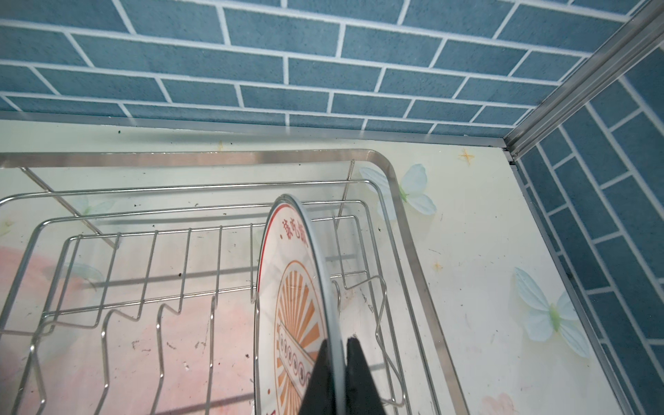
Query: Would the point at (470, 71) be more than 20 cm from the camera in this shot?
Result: yes
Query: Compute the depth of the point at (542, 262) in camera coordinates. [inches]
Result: About 13.0 in.
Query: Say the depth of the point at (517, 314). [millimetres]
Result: 291 mm, roughly.
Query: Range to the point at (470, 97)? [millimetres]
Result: Around 365 mm.
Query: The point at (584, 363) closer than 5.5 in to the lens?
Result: no
